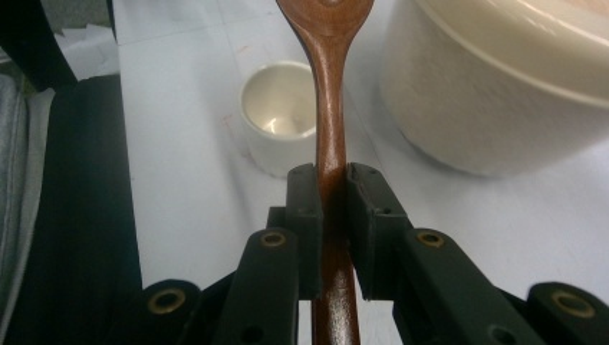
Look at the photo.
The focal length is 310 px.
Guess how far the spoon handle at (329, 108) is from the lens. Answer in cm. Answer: 10.1 cm.
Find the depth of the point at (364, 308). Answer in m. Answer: Around 0.219 m.
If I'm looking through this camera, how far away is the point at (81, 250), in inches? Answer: It's about 11.4 in away.
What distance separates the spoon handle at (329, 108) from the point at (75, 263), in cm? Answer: It comes to 30.6 cm.
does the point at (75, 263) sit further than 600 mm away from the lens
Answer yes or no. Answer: No.
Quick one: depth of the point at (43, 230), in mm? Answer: 289 mm, roughly.
